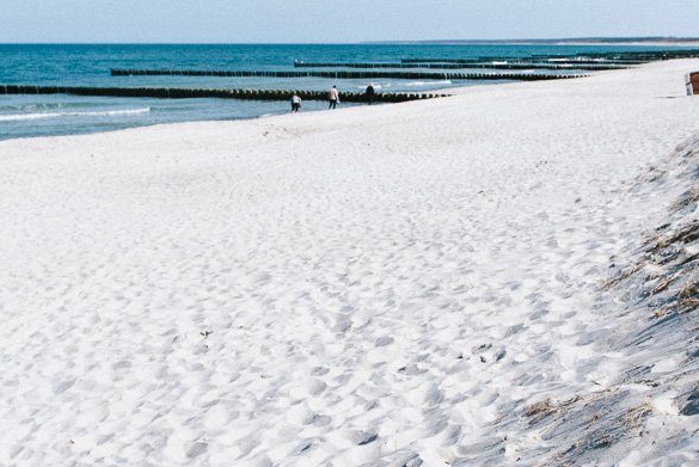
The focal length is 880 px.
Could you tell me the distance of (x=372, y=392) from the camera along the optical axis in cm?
566

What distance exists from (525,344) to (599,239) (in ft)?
10.2

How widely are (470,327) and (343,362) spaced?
979mm

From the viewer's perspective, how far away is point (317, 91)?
56.9 meters

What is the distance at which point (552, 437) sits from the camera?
421 cm

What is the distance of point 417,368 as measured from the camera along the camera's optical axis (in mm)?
5929

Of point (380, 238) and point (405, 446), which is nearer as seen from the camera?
point (405, 446)

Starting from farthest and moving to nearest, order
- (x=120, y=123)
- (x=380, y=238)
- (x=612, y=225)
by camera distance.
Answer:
(x=120, y=123) → (x=380, y=238) → (x=612, y=225)

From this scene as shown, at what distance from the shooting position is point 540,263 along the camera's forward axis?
8032mm

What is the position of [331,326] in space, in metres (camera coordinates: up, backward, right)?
(-0.78, -7.34, -0.14)

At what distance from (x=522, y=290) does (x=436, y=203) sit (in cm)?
581

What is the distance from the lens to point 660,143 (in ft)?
52.7

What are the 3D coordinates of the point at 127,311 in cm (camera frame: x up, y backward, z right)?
(-74, -868, -208)

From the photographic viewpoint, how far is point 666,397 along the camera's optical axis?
13.4 ft

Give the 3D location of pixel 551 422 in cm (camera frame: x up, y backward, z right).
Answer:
(-97, -440, 104)

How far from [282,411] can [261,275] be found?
4.04 metres

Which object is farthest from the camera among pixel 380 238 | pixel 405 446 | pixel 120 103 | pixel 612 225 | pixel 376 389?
pixel 120 103

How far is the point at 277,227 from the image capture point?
1239 centimetres

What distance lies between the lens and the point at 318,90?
205 feet

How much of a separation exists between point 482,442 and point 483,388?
786mm

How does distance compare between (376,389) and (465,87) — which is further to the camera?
(465,87)

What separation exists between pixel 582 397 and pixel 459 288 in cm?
322

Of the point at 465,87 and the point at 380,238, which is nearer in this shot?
the point at 380,238
